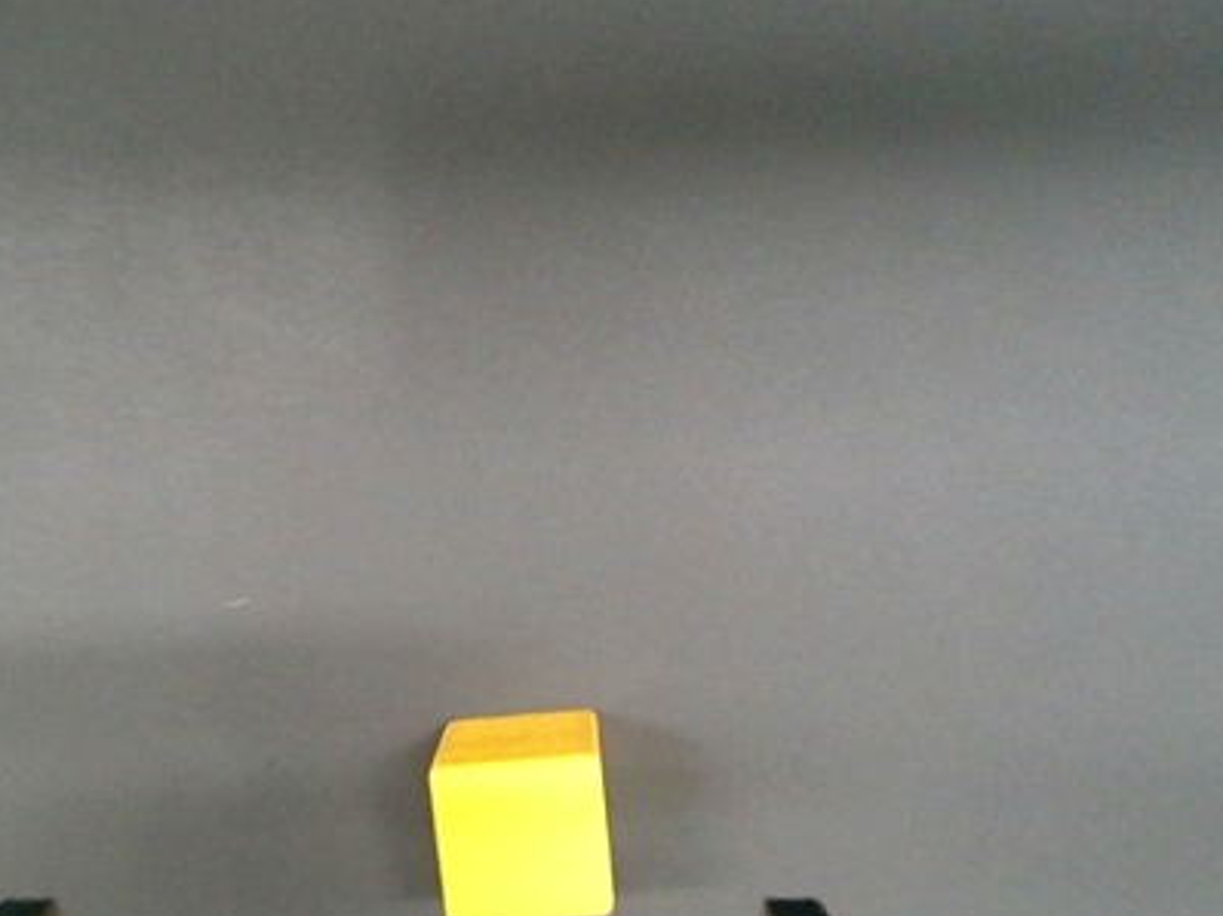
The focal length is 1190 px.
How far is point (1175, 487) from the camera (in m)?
0.37
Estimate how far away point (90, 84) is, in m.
0.39
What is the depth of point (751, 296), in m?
0.38
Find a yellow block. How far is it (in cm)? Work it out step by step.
Position in the image: (514, 779)
Edges: (434, 828), (602, 811)
Span in the image = √((602 − 434)² + (828 − 811)²) = 169 px
Real span ≈ 4.9 cm
Depth = focal length × real span ÷ span in the image = 1190 × 4.9 ÷ 169 = 34.5 cm
